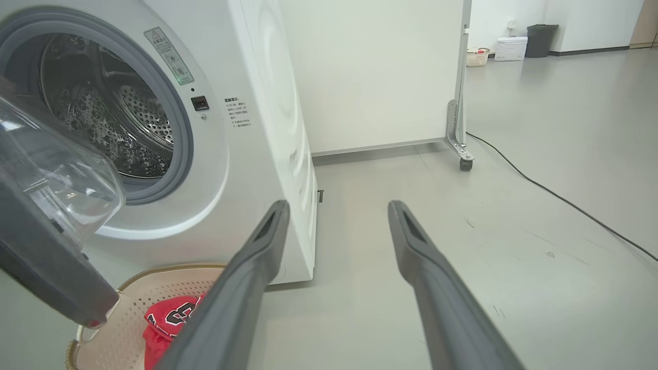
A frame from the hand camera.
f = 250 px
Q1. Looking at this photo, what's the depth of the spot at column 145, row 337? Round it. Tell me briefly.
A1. 19 in from the camera.

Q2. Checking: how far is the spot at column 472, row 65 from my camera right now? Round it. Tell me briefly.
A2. Roughly 107 in.

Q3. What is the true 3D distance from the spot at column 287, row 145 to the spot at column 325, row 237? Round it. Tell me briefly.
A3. The distance is about 13 in.

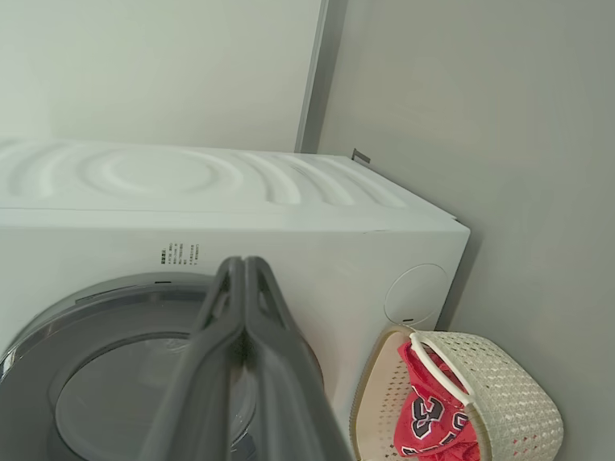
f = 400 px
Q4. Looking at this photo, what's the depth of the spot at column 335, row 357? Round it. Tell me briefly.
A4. 22 in from the camera.

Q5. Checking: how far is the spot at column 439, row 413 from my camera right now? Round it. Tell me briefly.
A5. Roughly 20 in.

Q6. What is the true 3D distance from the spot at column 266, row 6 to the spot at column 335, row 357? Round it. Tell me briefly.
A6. The distance is about 31 in.

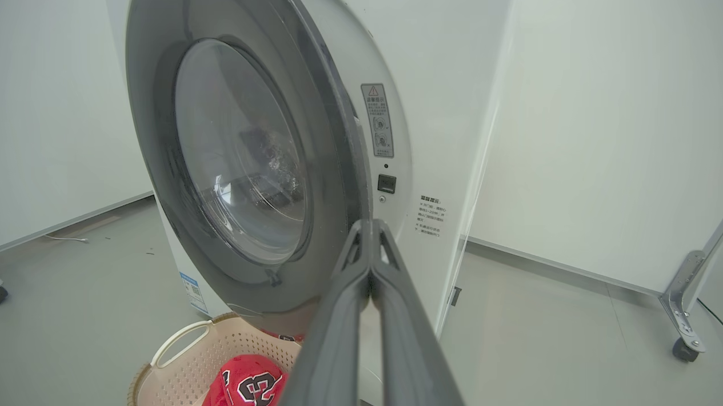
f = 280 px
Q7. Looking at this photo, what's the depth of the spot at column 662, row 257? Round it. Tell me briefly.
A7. 28 in from the camera.

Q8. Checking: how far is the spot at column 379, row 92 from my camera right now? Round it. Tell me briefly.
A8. Roughly 12 in.

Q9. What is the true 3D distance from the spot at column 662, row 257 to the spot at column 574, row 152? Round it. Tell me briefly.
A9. The distance is about 15 in.

